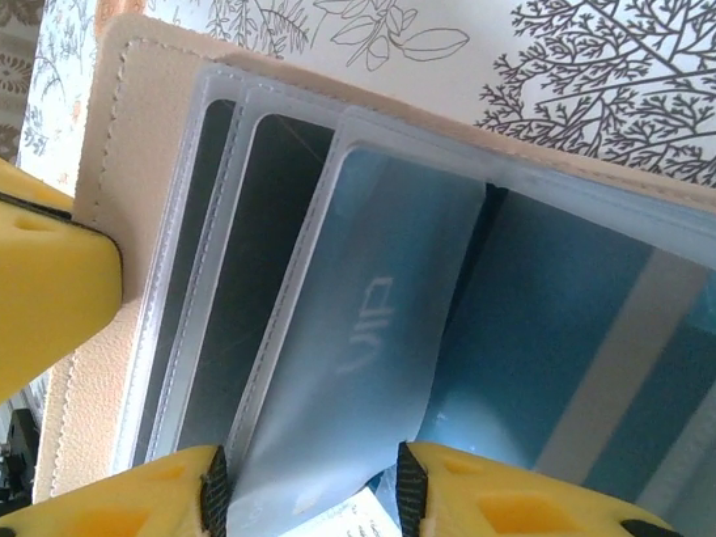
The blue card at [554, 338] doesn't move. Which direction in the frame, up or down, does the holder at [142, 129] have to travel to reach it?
down
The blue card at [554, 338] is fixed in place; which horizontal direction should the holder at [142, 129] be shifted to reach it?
right
